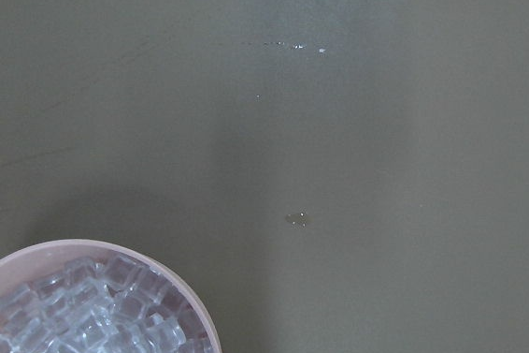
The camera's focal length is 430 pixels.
How far into the scene is the ice at (164,337), counting from the camera? -> 32.1 centimetres
Before the grasp: does the ice at (164,337) fit within a 1 centimetre grip aperture? (yes/no) -> no
